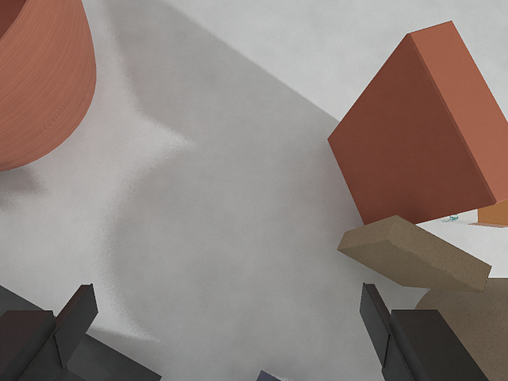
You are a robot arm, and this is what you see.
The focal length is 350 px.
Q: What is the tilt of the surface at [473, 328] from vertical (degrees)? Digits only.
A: 1
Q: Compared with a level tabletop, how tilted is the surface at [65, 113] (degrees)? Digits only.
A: 79
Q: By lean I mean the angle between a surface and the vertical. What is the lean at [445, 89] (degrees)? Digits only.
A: 90
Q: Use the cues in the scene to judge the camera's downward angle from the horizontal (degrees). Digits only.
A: 76
